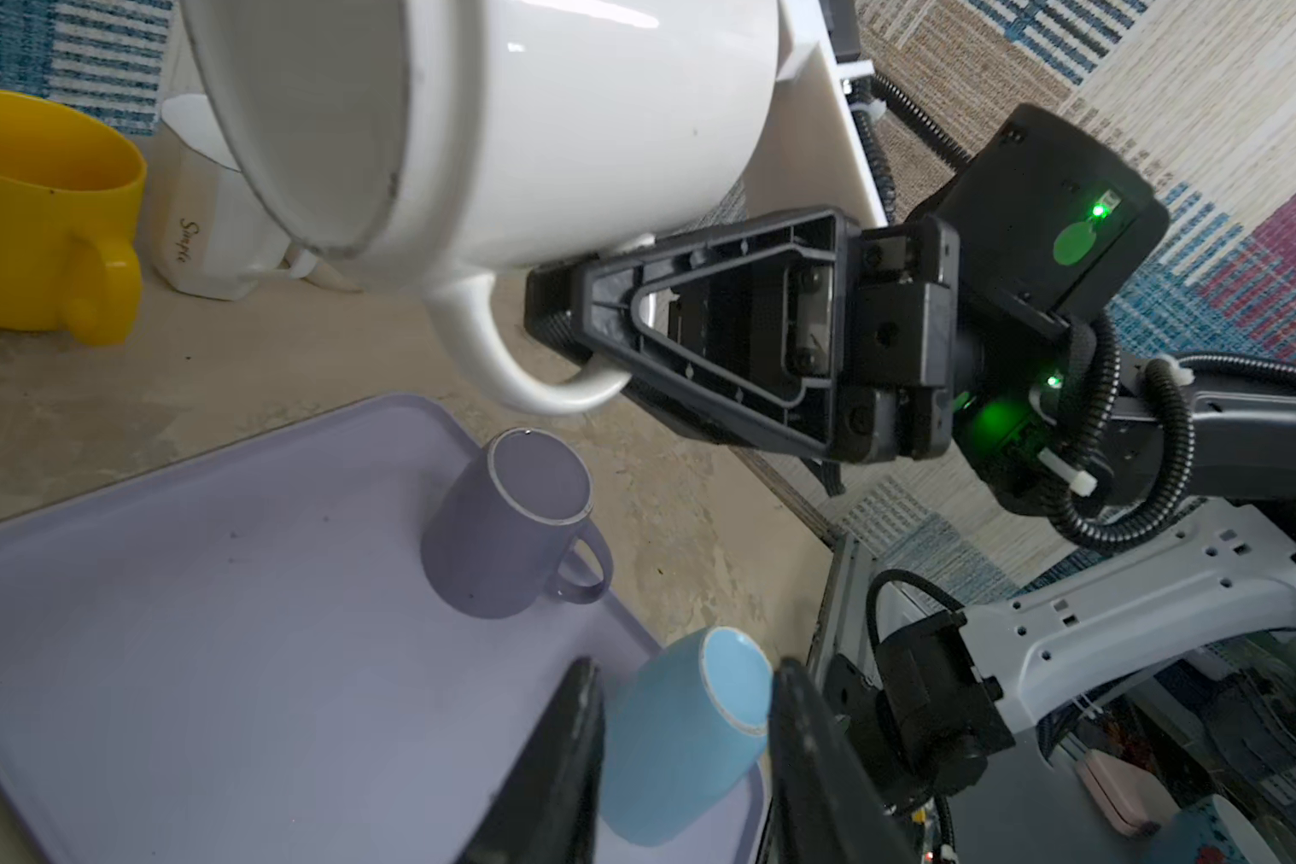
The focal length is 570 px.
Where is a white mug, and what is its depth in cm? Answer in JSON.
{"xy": [489, 46], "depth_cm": 7.3}
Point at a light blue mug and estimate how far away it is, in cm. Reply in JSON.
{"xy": [688, 711], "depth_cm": 30.4}
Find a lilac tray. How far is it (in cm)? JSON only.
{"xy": [233, 711], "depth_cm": 26.5}
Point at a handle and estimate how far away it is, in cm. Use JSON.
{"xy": [461, 306], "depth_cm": 10.1}
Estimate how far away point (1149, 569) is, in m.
0.36
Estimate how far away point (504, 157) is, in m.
0.08
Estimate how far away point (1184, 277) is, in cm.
56.3
